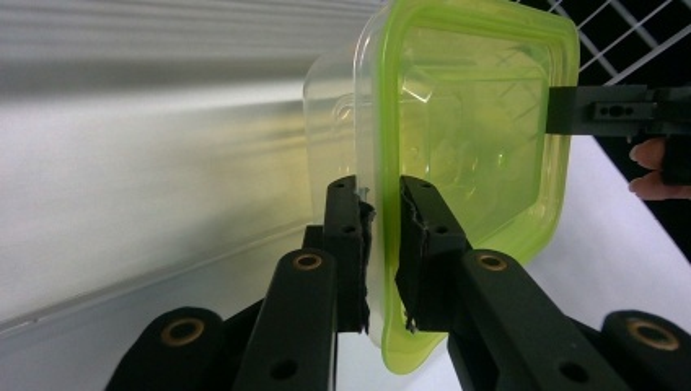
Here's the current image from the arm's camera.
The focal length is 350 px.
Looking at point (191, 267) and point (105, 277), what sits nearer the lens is point (105, 277).
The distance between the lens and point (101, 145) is 129 mm.
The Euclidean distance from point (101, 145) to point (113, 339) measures 68 mm.
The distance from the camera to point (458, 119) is 158 mm.
